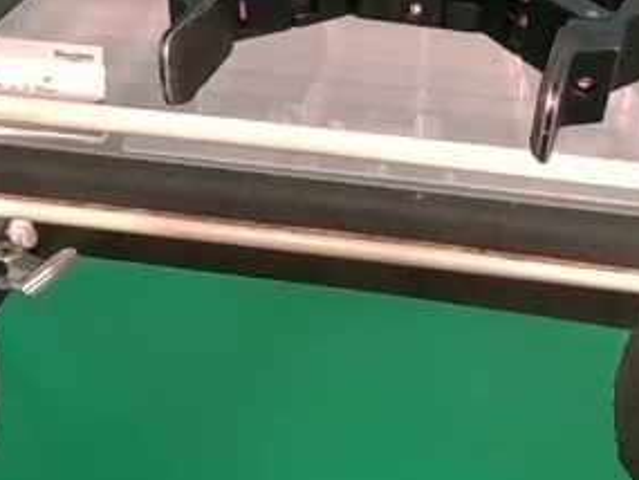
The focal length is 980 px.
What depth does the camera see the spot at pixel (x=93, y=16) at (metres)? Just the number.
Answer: 1.34
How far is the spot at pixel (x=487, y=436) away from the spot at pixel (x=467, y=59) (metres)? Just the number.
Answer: 0.77
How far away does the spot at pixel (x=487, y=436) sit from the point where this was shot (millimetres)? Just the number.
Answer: 688
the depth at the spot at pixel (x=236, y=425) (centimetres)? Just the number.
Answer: 67
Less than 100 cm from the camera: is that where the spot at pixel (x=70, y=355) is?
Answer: yes
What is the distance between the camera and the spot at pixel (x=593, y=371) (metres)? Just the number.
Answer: 0.76
